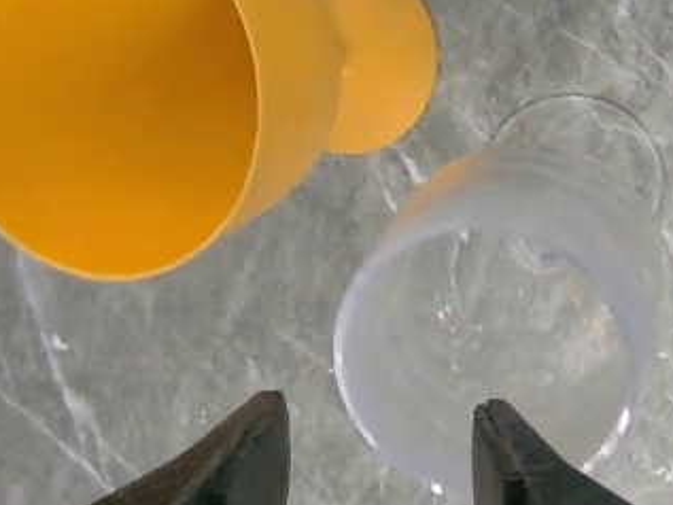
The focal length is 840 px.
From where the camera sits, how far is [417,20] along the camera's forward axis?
0.315 meters

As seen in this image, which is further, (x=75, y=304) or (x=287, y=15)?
(x=75, y=304)

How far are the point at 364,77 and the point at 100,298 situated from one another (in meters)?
0.168

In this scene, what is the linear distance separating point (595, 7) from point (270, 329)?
189 millimetres

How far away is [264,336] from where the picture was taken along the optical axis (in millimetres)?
377

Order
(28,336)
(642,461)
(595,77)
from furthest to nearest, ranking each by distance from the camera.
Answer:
(28,336) → (642,461) → (595,77)

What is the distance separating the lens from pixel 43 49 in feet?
0.696

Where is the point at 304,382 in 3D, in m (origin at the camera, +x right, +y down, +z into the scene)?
(-0.014, 0.059, 0.376)

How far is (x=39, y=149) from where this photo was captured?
211 mm

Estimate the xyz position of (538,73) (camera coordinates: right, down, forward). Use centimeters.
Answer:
(7.4, -6.6, 30.6)

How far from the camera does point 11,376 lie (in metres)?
0.434

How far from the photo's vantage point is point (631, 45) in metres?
0.292

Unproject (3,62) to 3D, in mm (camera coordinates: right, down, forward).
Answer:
(-77, -44, 203)

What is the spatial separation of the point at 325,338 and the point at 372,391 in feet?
0.653

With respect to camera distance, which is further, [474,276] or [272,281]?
[272,281]

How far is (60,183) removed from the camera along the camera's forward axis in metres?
0.212

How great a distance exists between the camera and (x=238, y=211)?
17.8 cm

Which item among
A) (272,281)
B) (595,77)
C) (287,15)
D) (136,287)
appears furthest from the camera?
(136,287)

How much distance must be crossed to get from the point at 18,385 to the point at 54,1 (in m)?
0.276

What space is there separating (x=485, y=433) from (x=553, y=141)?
0.671ft

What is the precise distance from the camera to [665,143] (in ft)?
0.972

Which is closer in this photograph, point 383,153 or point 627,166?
point 627,166

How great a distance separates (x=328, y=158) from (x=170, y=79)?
0.330ft
